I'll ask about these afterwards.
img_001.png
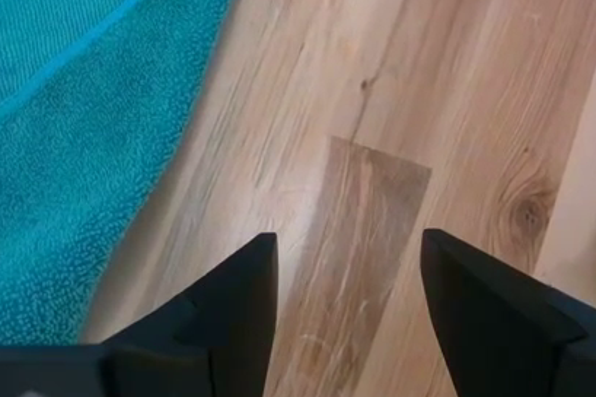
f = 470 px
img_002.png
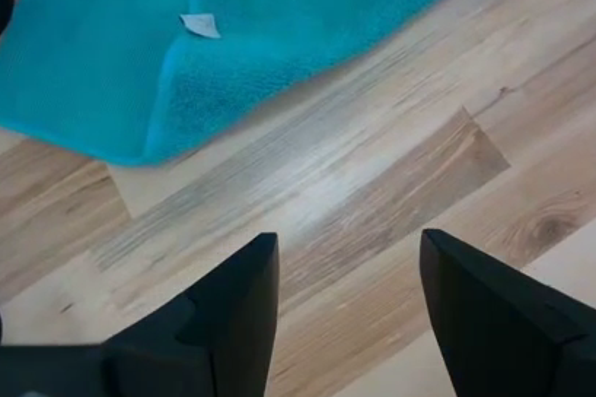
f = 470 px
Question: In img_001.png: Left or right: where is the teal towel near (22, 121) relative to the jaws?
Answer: Left, I think.

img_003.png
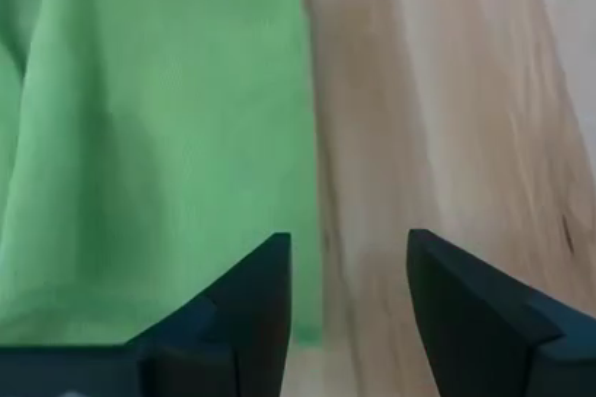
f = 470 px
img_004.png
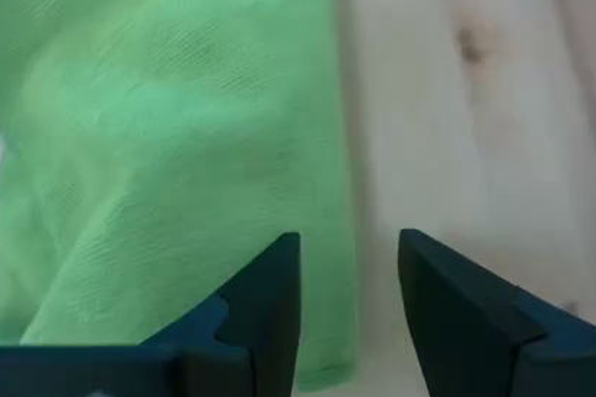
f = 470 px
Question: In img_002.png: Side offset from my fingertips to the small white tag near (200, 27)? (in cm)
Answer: Something like 7.0 cm to the left.

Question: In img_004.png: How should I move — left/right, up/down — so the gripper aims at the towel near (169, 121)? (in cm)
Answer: The offset is 4.9 cm to the left and 2.2 cm up.

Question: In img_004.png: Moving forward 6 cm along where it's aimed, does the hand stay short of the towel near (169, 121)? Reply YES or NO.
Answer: NO

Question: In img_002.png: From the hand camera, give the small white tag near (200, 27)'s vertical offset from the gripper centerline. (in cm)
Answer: Around 4.0 cm up, I think.

